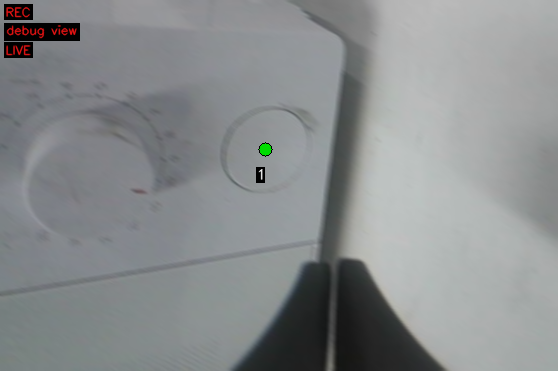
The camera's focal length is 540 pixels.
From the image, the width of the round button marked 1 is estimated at 3.4 cm.
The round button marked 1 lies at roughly 20.8 cm from the camera.
